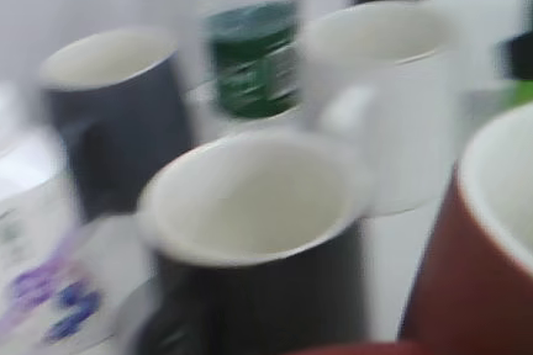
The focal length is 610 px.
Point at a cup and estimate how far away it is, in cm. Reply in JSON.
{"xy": [111, 85], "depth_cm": 32.5}
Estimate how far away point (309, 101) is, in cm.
31.7
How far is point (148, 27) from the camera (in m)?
0.463
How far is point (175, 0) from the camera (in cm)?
46.7
